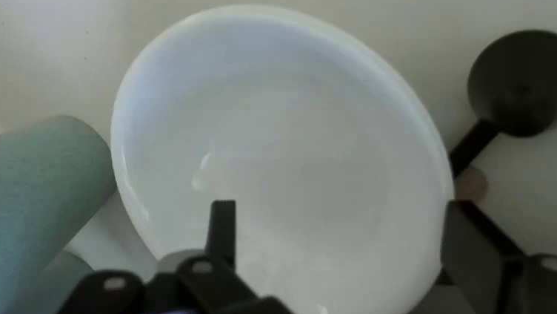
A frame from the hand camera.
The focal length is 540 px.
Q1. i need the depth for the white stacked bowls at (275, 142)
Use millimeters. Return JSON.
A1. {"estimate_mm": 213}

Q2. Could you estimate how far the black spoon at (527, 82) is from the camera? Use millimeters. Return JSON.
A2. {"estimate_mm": 168}

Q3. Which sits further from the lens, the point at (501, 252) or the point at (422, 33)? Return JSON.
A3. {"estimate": "point at (422, 33)"}

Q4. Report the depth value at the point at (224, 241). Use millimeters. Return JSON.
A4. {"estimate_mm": 135}

